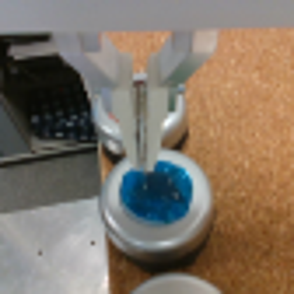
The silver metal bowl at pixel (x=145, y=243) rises 4 cm from the table.
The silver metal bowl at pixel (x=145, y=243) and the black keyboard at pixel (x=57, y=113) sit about 164 cm from each other.
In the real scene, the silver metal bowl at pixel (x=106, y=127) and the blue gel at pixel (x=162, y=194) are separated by 7 cm, point to point.
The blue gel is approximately 4 cm in width.
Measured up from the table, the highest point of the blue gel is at 4 cm.
